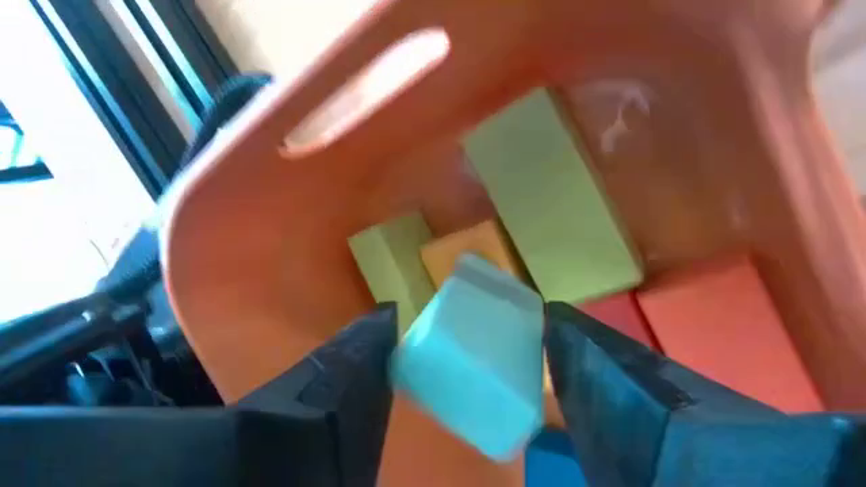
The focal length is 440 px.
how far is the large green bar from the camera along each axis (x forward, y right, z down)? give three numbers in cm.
[12.7, 3.5, -0.9]

